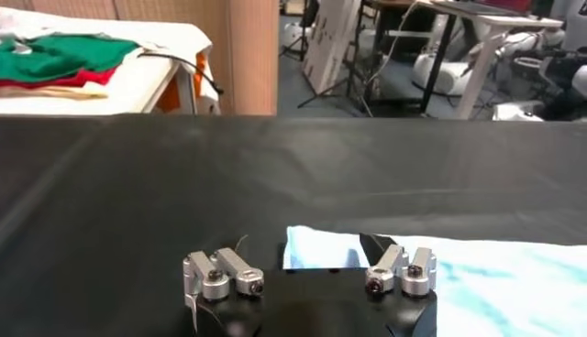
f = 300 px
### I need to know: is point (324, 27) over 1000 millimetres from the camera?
Yes

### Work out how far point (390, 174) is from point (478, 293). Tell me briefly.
They're about 140 millimetres apart.

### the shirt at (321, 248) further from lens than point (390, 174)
No

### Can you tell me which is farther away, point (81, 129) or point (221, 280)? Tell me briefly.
I'd go with point (81, 129).

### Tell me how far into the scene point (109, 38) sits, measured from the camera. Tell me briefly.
The depth is 556 millimetres.

